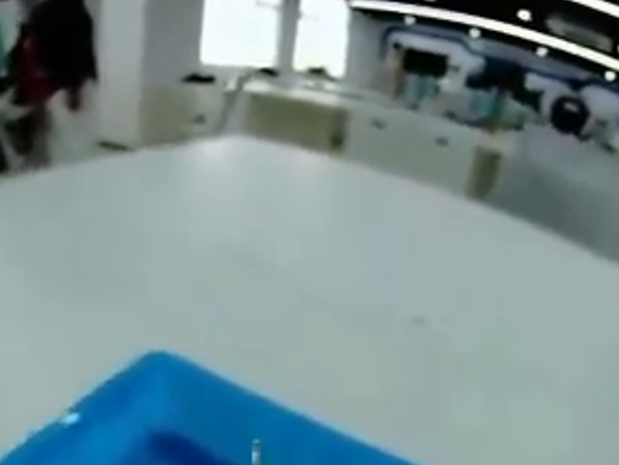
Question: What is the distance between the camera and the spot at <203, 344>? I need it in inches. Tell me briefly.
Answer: The spot at <203, 344> lies at roughly 12.7 in from the camera.

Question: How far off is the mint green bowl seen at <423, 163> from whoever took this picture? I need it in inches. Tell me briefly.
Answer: The camera can't see the mint green bowl from here.

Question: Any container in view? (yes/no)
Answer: yes

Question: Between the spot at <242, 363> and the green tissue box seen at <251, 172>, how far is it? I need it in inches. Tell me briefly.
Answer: I don't see a green tissue box.

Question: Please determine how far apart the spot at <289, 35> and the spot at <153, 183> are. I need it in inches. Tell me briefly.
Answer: The distance from the spot at <289, 35> to the spot at <153, 183> is 217.7 in.

